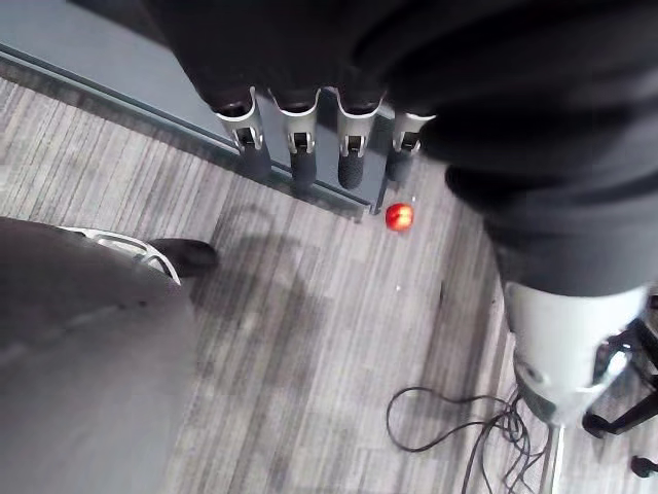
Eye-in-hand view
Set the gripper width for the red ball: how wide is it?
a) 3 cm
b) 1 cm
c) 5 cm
c
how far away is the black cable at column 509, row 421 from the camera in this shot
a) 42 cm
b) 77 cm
b
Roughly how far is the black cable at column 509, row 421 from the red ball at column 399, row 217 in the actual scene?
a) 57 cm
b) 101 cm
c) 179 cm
a
